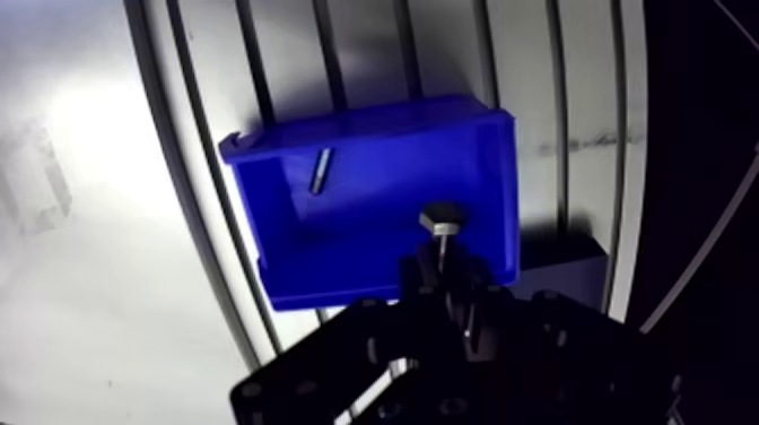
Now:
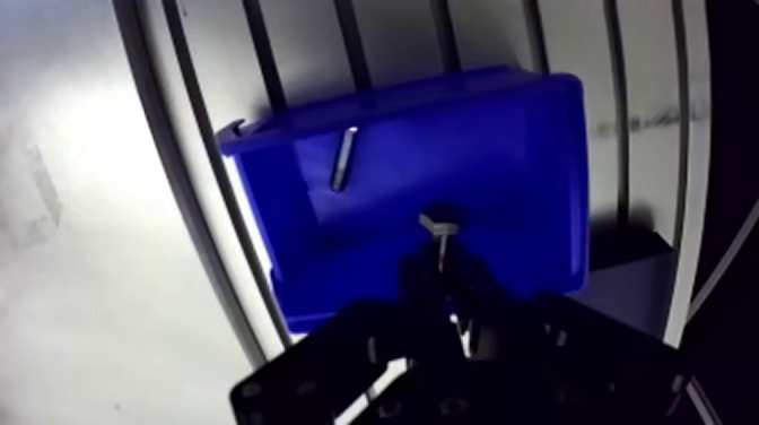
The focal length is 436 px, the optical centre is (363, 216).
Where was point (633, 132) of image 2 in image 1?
[572, 152]
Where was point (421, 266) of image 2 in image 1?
on the gripper
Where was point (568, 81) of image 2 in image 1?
[504, 118]
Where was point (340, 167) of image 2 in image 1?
[319, 175]
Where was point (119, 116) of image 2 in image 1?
[130, 123]
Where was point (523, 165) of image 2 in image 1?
[473, 177]
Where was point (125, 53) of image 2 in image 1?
[138, 68]
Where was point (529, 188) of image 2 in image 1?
[478, 196]
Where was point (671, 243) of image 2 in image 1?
[607, 249]
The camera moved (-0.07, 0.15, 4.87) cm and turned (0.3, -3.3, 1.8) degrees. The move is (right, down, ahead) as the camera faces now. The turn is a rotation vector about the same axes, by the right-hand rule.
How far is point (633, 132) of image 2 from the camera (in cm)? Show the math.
Same point in image 1: (572, 152)
Lens distortion: too large to triangulate
Estimated depth ≈ 22.5 cm
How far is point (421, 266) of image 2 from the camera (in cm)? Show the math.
Same point in image 1: it moves with the camera, so can't triangulate
Estimated depth ≈ 15.9 cm
